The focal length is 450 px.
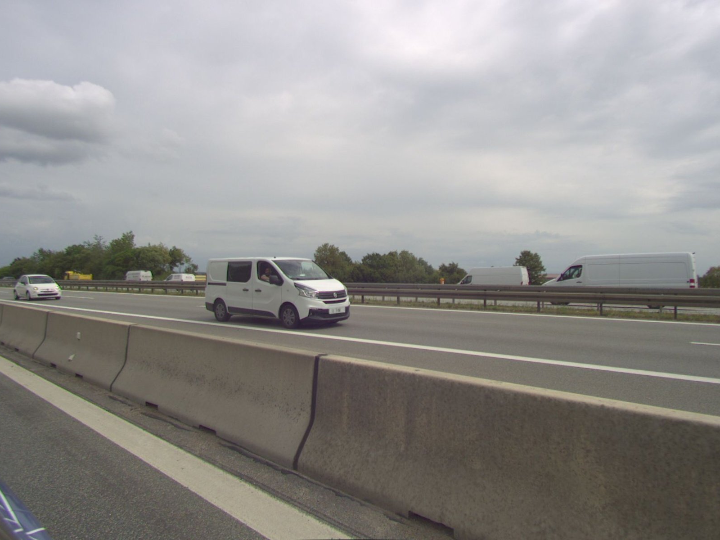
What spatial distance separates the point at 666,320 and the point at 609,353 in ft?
23.3

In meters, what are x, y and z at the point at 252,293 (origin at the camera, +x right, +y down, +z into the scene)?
(-3.05, 0.64, 12.72)

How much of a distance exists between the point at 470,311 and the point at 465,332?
596 centimetres

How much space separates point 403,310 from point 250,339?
8.54 metres

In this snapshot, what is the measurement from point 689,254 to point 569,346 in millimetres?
15804

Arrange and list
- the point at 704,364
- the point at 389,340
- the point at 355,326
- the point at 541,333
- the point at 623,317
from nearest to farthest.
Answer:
the point at 704,364 → the point at 389,340 → the point at 541,333 → the point at 355,326 → the point at 623,317

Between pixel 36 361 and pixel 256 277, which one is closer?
pixel 36 361

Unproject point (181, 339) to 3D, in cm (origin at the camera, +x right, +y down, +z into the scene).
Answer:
(-406, 154, 1015)

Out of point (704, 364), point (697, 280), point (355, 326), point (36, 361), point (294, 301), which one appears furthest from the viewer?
point (697, 280)

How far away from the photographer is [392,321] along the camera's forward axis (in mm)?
13860

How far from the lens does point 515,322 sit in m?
13.1

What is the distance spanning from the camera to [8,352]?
873 cm

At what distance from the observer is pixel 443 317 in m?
14.9

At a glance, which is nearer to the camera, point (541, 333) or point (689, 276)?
point (541, 333)

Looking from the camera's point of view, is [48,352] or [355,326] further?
[355,326]

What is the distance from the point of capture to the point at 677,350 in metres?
8.38

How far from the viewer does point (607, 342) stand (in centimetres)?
925

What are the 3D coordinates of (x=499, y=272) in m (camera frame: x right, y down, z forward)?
(11.75, 0.16, 37.95)

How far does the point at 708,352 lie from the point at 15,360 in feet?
40.4

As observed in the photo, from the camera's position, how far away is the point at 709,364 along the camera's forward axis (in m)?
6.94

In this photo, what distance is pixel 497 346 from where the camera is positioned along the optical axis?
895 cm

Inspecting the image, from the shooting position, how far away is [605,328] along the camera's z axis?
11413mm

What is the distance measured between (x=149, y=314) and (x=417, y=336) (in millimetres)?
11650
